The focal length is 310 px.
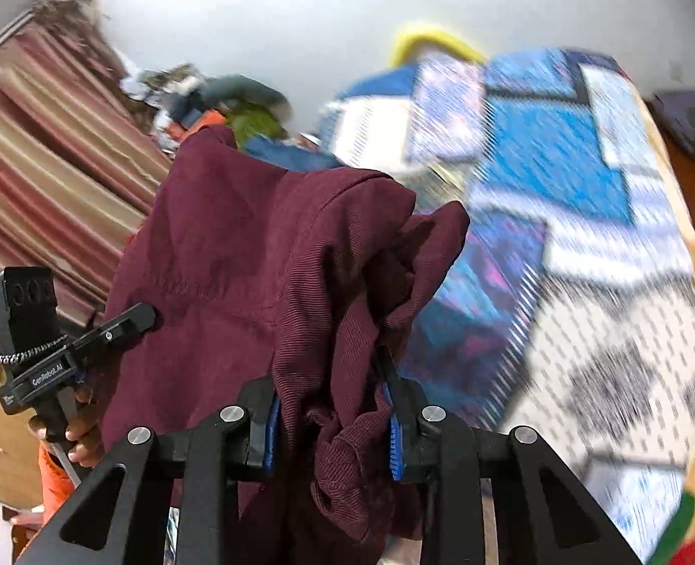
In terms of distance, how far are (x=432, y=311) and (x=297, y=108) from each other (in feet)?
5.399

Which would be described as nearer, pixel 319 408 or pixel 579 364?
pixel 319 408

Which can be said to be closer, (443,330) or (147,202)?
(443,330)

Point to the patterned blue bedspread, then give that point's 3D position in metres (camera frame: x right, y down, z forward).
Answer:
[562,188], at (0.317, -0.134, 0.357)

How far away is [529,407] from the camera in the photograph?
248 mm

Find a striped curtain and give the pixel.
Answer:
[26,158]

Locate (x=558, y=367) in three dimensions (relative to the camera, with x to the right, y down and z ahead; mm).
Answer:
(217, 86, 254)

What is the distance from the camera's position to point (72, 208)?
3.866ft

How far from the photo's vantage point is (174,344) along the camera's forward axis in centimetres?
18.5

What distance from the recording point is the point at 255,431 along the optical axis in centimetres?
7.0

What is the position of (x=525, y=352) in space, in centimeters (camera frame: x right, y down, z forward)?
(18.5, 7.2, 27.6)

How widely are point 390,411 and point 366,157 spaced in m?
0.570

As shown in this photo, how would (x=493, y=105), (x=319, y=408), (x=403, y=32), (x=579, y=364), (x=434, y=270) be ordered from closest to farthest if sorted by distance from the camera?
(x=319, y=408) → (x=434, y=270) → (x=579, y=364) → (x=493, y=105) → (x=403, y=32)

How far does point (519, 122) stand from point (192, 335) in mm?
570

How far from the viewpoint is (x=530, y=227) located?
323 millimetres

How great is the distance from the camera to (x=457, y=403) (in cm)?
27.7

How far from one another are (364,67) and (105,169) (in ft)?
5.078

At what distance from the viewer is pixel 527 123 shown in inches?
16.57

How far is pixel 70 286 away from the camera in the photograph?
4.130 feet
